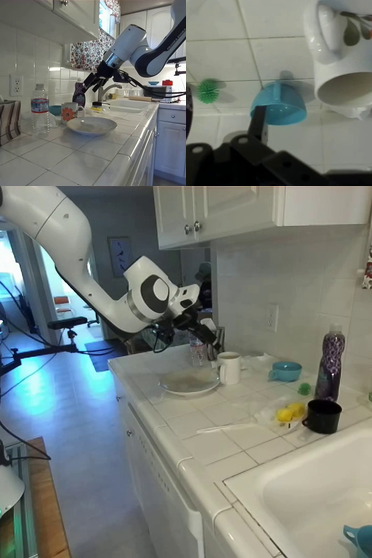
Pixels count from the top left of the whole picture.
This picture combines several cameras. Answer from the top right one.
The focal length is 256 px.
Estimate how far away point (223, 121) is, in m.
0.562
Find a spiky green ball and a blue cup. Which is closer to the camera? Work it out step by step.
Spiky green ball: pixel (208, 91), depth: about 43.2 cm
Blue cup: pixel (281, 113), depth: about 48.8 cm
Compare the depths: 43.2 < 48.8
Answer: spiky green ball
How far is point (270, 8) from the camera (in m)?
0.301
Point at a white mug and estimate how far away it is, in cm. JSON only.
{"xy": [354, 56], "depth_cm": 26.3}
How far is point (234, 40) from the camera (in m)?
0.353
